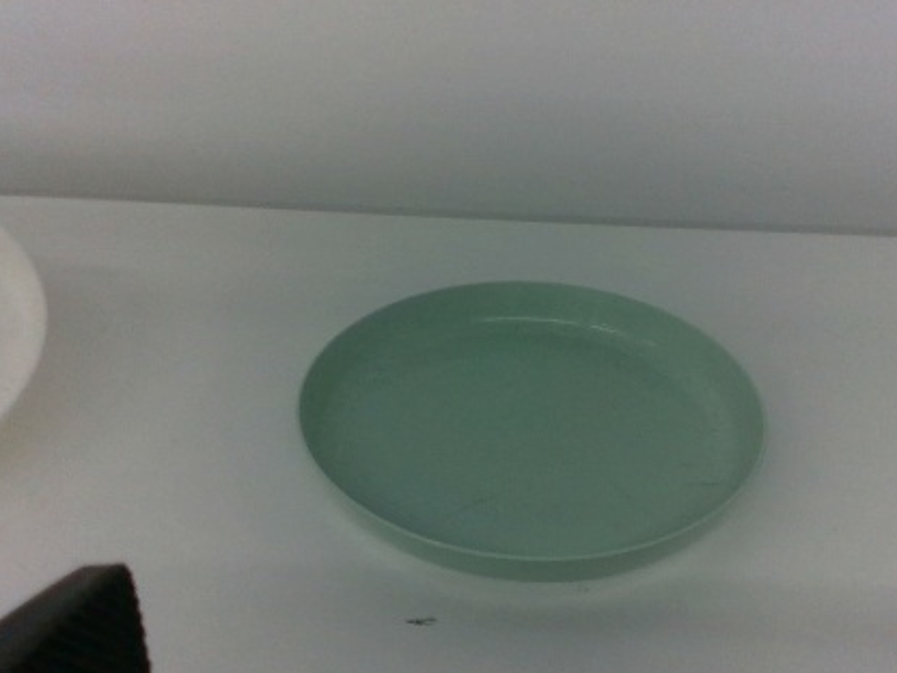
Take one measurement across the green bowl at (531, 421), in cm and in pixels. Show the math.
Actual span ≈ 19.0 cm
Edge pixels: (302, 431), (762, 431)
Apparent span = 762 − 302 = 460 px
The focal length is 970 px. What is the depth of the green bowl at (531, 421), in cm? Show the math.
Distance = focal length × actual span ÷ apparent span = 970 × 19.0 ÷ 460 = 40.1 cm
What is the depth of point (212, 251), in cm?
53.3
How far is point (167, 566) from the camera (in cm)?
34.1
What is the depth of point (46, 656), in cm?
9.5
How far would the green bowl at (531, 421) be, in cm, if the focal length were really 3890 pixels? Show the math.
Distance = focal length × actual span ÷ apparent span = 3890 × 19.0 ÷ 460 = 160.7 cm
